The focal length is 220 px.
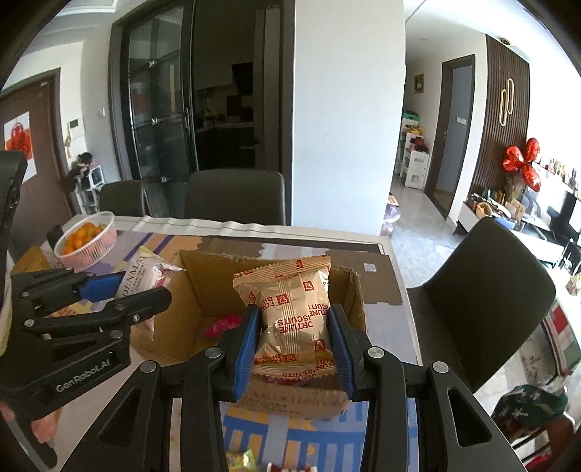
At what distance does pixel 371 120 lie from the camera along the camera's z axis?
1.022 meters

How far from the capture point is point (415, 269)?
1.586 metres

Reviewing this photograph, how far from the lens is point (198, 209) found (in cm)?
73.6

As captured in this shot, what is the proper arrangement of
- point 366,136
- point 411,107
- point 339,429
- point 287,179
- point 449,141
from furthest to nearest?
1. point 411,107
2. point 449,141
3. point 287,179
4. point 366,136
5. point 339,429

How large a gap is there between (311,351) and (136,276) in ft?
0.431

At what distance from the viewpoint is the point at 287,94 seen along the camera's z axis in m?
0.999

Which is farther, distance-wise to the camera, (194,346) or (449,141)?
(449,141)

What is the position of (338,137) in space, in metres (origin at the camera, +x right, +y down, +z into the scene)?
(0.248, -0.625, 1.115)

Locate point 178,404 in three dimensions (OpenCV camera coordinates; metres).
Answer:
(-0.163, 0.219, 0.230)

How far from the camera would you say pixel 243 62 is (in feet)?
7.983

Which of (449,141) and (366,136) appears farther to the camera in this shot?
(449,141)

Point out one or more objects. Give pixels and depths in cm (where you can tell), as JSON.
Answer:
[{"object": "open cardboard box", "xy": [203, 287], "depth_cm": 30.7}, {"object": "pink packet", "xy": [222, 325]}]

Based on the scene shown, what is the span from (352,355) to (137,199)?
929 mm

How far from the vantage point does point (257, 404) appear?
0.651 ft

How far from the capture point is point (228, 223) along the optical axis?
0.630m

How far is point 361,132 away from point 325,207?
517 mm

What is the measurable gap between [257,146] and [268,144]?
13.2cm

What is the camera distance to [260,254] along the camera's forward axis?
522mm
